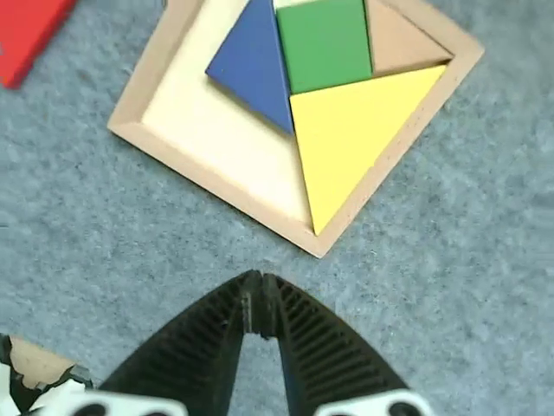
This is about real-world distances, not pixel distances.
line length the spot at pixel (293,204) to the spot at pixel (150,219):
2.9 inches
more distant of the spot at pixel (16,389) / the spot at pixel (318,98):
the spot at pixel (16,389)
3D distance between the spot at pixel (16,389) and the spot at pixel (318,98):
9.3 inches
the spot at pixel (120,126) distance from viewpoint:
7.0 inches
the spot at pixel (166,295) depth estimate:
8.5 inches
the spot at pixel (372,298) camera distance:
8.4 inches
